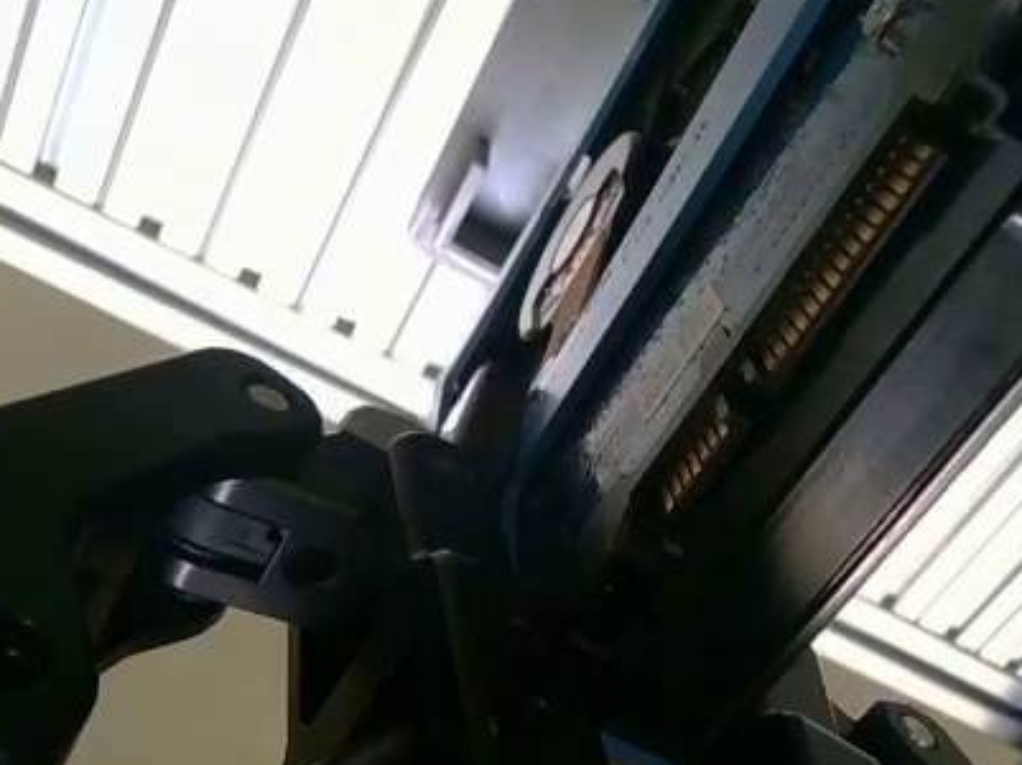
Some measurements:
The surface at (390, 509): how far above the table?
291 mm.

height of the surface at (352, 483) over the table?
288 mm.

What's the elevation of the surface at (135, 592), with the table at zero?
306 mm.

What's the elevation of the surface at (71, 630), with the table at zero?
330 mm.

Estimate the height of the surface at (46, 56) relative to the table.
0 mm.

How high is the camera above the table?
385 mm.

